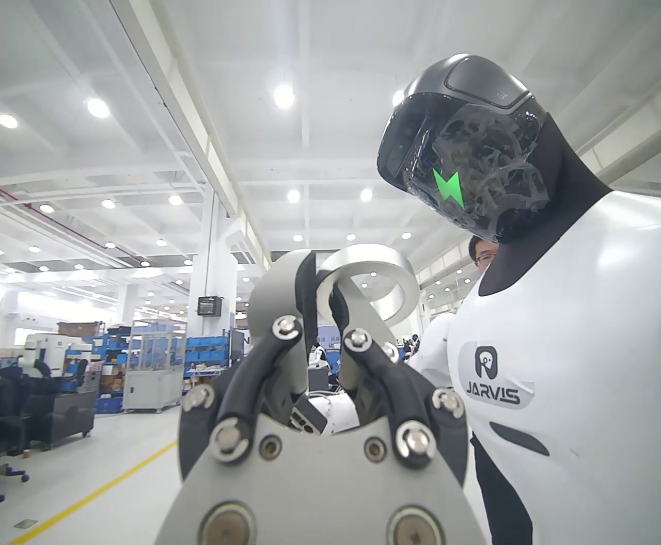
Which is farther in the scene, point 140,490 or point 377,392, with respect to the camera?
point 140,490

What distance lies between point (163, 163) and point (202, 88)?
1.752 metres

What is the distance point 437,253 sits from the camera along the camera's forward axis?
27.971 feet

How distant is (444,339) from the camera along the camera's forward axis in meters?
0.437

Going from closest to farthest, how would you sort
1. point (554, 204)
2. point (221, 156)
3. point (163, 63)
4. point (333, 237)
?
point (554, 204) < point (163, 63) < point (221, 156) < point (333, 237)

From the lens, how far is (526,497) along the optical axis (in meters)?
0.233

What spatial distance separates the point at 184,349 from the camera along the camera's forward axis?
5701 mm

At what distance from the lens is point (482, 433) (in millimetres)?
272

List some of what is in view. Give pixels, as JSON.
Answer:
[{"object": "large metal ring", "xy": [405, 290]}]

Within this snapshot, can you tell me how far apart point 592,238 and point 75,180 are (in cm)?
788.1

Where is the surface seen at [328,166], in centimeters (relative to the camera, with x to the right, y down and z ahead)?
(13.8, -248.8, 563.4)

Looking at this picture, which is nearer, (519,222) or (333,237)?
(519,222)

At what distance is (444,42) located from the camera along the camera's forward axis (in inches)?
139.03

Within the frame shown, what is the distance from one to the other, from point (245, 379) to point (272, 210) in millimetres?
7106

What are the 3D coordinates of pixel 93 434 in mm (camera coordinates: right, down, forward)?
(-3457, 2404, 3420)

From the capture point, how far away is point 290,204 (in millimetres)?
6608

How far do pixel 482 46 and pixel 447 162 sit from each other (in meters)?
5.294

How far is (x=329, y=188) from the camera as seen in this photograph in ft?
20.263
